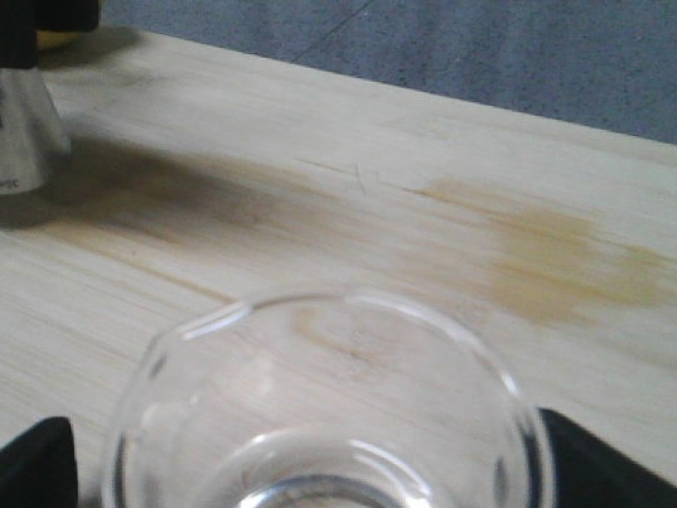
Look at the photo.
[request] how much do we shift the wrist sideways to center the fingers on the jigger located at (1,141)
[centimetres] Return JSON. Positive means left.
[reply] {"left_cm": 8.8}
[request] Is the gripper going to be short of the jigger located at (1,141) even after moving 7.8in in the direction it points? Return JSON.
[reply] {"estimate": false}
